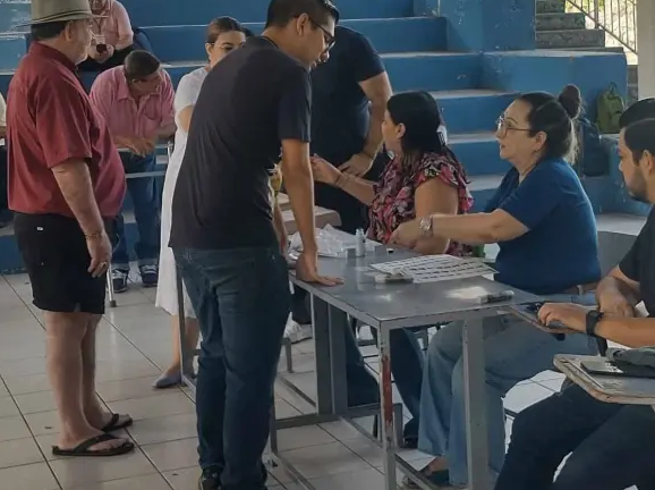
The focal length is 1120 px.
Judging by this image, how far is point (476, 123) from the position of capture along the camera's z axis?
9.11 m

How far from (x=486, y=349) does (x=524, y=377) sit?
137 millimetres

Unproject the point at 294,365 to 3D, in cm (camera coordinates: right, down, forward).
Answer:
(-15, 56, 525)

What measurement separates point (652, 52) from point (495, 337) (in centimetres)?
522

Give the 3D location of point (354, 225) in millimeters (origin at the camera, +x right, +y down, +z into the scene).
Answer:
(120, -89, 5054)

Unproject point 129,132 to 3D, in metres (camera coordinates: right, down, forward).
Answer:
(-1.23, -0.70, 7.01)

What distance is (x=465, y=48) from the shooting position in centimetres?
995

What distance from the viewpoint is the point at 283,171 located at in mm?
3235

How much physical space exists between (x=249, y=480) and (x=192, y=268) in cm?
67

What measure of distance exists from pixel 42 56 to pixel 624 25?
27.7 ft

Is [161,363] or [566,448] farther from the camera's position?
[161,363]

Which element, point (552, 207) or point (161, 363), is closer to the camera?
point (552, 207)

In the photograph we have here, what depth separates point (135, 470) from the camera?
407cm

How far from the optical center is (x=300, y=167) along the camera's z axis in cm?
320

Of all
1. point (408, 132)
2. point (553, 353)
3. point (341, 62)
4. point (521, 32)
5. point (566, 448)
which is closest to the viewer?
point (566, 448)

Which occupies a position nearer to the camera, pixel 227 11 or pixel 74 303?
pixel 74 303

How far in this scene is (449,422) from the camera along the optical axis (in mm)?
3477

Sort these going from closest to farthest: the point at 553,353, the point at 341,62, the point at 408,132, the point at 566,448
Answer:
the point at 566,448 → the point at 553,353 → the point at 408,132 → the point at 341,62

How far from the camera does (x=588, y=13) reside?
1096 cm

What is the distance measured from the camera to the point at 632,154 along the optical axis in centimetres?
271

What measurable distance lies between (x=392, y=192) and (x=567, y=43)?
717cm

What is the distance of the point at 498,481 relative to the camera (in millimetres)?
2786

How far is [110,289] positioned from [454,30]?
187 inches
